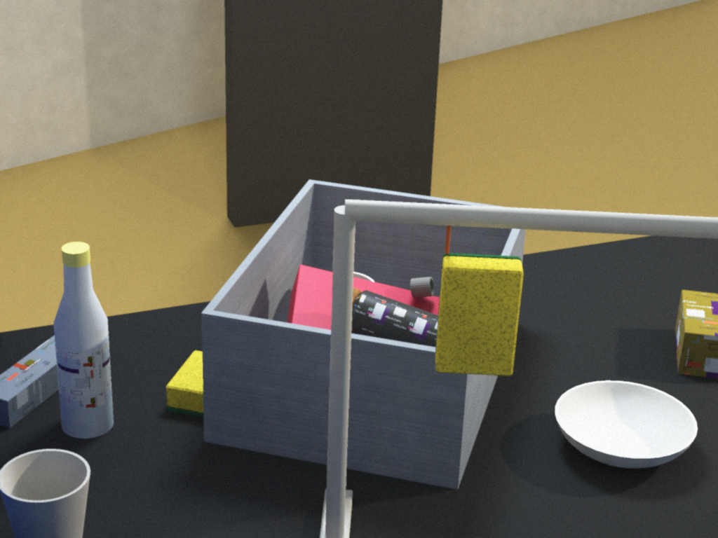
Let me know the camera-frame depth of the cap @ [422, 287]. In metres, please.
around 1.63 m
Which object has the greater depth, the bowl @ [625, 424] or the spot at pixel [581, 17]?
the spot at pixel [581, 17]
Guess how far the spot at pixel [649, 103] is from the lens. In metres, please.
around 4.89 m
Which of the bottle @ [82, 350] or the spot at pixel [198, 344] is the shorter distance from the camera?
the bottle @ [82, 350]
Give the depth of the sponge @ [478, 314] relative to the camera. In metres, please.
around 1.21 m
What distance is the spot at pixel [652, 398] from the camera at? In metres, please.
around 1.60 m
